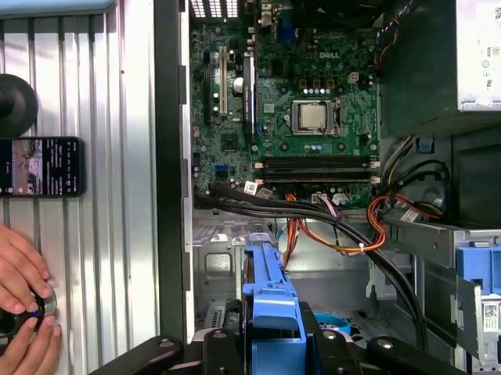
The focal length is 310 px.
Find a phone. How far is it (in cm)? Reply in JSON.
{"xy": [41, 167], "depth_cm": 39.8}
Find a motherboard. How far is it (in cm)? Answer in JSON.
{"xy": [284, 95], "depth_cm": 40.3}
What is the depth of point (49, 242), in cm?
41.3
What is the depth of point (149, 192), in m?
0.416
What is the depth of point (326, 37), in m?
0.403
